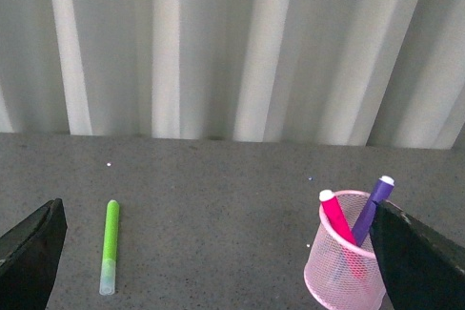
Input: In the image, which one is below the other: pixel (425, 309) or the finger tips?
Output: pixel (425, 309)
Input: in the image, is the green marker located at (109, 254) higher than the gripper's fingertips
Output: no
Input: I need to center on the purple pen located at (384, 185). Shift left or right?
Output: right
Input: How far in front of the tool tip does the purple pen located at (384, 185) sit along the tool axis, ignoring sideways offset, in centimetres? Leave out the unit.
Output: 21.5
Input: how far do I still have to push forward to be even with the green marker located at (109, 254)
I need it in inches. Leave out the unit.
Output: 9.0
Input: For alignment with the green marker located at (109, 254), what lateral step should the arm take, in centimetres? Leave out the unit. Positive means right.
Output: -8.8
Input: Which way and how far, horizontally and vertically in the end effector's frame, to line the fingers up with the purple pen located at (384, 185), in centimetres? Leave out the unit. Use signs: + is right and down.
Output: (18.9, 15.4)
